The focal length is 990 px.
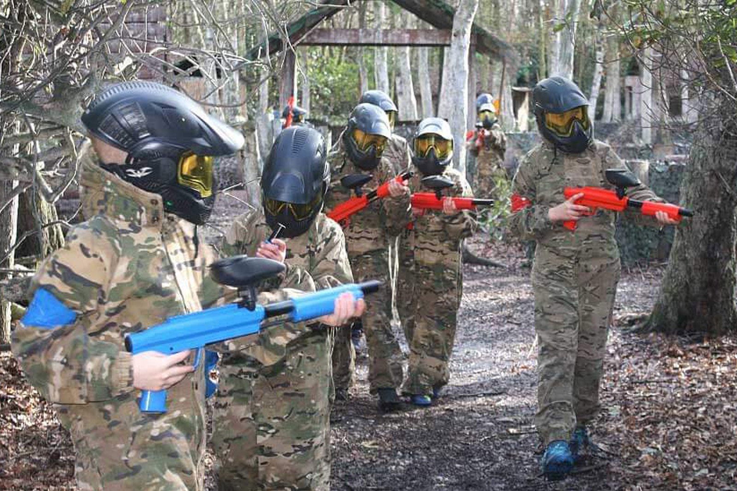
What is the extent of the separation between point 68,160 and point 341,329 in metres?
2.44

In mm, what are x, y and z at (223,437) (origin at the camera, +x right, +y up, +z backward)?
(-712, -944, -4859)

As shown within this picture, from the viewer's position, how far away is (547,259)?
6305mm

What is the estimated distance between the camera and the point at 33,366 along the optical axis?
3.16 meters

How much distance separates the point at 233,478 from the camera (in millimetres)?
4852

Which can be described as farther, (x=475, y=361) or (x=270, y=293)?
(x=475, y=361)

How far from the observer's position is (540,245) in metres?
6.38

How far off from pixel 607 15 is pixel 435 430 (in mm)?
3385

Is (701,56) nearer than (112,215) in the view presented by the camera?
No

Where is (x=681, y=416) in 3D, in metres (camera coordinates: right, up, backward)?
(2.25, -1.23, -7.09)

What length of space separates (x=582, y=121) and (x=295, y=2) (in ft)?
6.69

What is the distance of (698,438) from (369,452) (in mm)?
2208

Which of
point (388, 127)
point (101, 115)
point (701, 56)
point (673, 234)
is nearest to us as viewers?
point (101, 115)

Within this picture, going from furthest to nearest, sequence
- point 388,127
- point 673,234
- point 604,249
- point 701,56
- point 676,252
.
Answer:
1. point 673,234
2. point 676,252
3. point 388,127
4. point 604,249
5. point 701,56

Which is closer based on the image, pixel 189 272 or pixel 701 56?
pixel 189 272

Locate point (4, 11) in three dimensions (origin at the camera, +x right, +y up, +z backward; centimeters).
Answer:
(-232, 149, -631)

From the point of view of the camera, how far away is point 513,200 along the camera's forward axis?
6574mm

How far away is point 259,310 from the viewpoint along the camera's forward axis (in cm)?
328

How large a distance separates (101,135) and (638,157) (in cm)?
1937

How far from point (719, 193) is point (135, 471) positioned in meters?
6.83

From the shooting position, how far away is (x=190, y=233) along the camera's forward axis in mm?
3602

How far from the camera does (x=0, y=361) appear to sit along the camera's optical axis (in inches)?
338

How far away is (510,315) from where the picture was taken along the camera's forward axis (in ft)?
38.1
